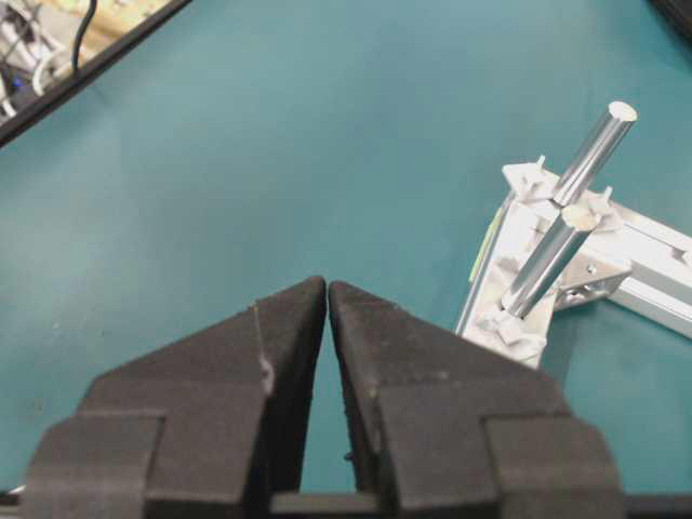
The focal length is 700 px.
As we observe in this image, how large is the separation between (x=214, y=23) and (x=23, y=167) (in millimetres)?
154

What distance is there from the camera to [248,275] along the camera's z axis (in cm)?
31.3

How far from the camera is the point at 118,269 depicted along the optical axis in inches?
11.88

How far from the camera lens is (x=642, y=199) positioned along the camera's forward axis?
0.361 metres

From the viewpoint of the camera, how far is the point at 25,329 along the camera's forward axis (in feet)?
0.890

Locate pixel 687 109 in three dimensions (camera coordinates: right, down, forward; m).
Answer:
(0.203, -0.094, 0.411)

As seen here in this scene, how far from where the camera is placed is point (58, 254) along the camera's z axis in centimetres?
29.9

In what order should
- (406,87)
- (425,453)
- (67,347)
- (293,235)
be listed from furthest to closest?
(406,87) > (293,235) > (67,347) > (425,453)

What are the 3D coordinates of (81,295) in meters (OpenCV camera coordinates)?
(-0.106, 0.011, 0.288)

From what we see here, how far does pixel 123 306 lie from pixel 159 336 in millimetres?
22

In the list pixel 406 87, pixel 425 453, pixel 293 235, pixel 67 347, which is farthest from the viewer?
pixel 406 87

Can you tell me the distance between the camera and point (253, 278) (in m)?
0.312

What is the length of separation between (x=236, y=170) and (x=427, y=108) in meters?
0.114

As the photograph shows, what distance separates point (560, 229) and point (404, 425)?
14.2 centimetres

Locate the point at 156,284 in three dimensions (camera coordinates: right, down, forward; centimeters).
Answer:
(-7.9, 0.7, 30.1)

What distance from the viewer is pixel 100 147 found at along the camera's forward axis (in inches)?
13.82

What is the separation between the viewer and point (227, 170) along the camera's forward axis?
13.74 inches

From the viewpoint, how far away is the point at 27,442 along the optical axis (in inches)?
9.48

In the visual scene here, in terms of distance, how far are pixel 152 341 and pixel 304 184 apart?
111 millimetres

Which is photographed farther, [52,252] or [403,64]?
[403,64]

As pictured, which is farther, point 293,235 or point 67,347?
point 293,235

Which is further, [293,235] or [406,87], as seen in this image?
[406,87]

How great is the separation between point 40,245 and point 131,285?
0.043 meters
